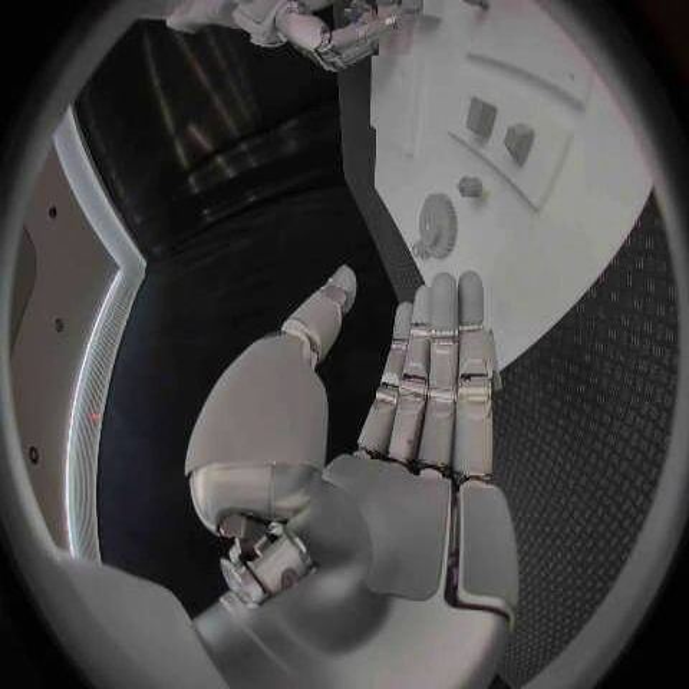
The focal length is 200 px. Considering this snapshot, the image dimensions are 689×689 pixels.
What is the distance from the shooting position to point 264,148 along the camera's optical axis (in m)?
0.605

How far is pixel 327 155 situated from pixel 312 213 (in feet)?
0.711

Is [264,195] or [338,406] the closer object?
[338,406]

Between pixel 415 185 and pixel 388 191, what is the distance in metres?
0.092

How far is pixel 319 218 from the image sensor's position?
74.2 cm

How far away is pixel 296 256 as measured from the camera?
72.6 centimetres

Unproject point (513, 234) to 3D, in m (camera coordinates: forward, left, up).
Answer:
(0.090, -0.105, 0.056)

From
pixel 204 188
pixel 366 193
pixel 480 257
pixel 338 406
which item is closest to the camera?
pixel 480 257

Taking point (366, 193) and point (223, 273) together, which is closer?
point (366, 193)

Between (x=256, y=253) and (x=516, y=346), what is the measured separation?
33.44 inches

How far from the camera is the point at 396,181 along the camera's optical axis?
226 millimetres

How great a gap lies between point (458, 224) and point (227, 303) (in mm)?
818

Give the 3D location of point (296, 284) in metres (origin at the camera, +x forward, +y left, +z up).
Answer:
(0.698, 0.187, 0.179)

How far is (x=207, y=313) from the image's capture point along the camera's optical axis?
2.314 ft

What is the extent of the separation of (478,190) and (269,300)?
70.9cm

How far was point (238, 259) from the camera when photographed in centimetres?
73.2

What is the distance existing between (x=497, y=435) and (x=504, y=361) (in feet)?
0.223

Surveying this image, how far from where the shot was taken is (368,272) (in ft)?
2.242

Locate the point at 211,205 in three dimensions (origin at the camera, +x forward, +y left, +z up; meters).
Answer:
(0.730, 0.661, 0.545)

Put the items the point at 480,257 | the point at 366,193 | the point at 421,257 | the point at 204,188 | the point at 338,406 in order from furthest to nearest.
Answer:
1. the point at 204,188
2. the point at 338,406
3. the point at 366,193
4. the point at 421,257
5. the point at 480,257

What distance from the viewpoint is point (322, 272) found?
0.705 metres

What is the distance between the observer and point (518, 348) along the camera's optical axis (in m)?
0.109
